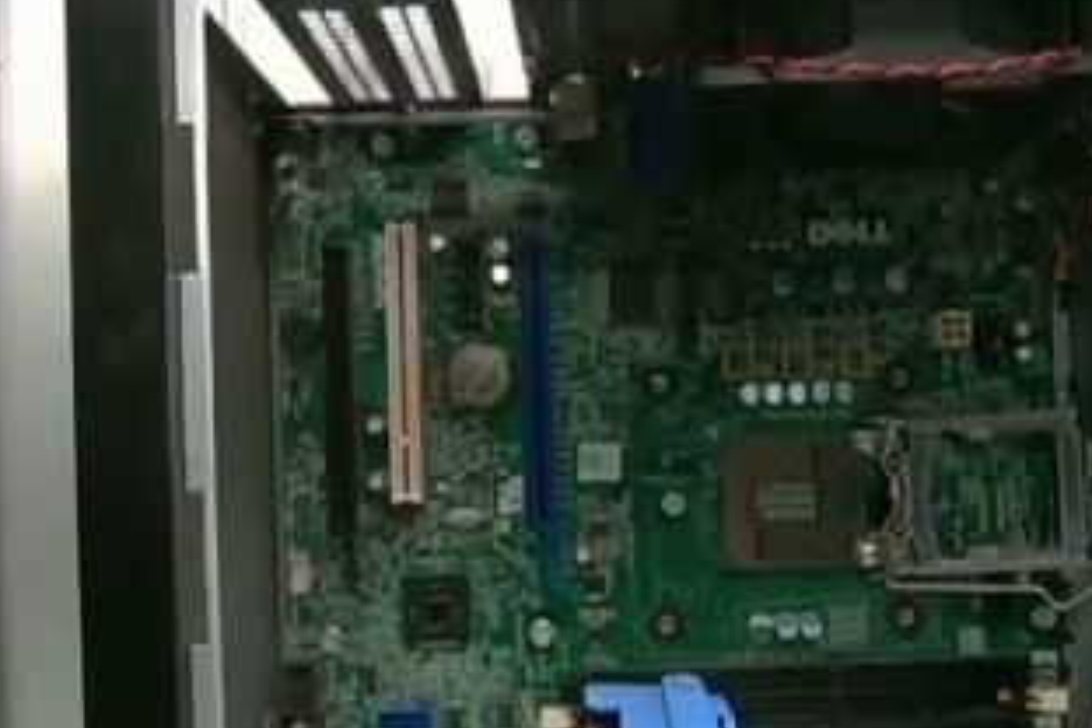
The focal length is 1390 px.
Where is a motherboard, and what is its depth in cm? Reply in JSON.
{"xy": [712, 411], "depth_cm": 43.3}
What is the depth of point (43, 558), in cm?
45.1
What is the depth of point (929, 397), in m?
0.432
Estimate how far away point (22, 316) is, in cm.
45.2
